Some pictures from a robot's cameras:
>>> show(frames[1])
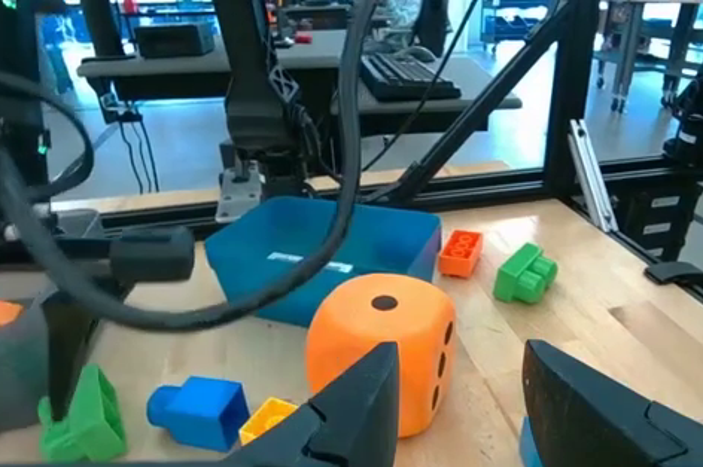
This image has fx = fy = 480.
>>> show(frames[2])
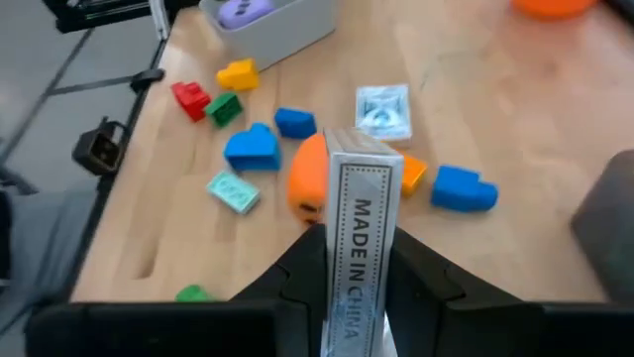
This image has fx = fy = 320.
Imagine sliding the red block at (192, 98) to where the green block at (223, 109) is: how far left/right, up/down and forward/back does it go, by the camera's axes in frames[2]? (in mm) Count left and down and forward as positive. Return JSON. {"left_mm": -49, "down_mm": 19, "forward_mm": -14}
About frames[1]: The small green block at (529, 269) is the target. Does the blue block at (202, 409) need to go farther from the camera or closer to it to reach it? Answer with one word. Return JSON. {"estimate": "farther"}
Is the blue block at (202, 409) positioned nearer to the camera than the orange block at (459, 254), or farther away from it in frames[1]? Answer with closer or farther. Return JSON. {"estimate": "closer"}
